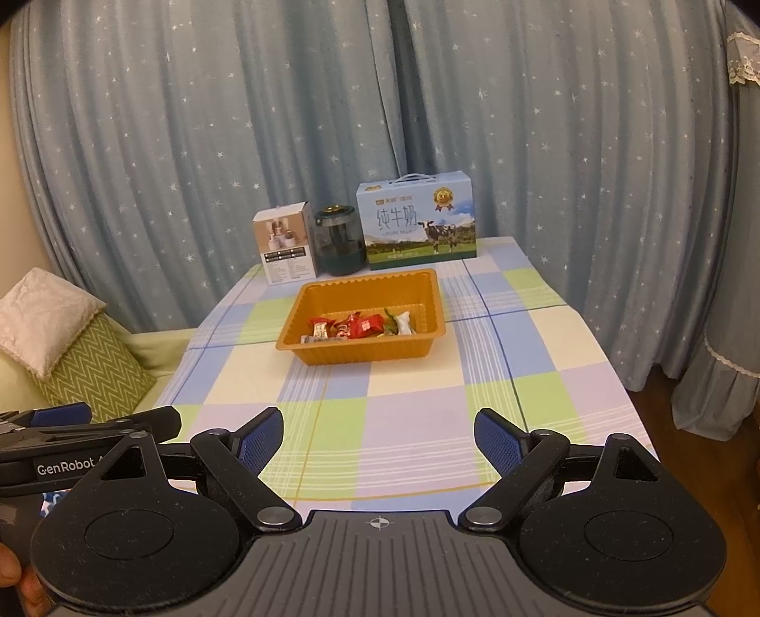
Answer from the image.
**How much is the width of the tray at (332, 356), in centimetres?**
27.5

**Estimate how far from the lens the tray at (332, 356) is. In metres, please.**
0.586

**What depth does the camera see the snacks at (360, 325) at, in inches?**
25.3

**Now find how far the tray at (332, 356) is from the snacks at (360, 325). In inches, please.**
3.5

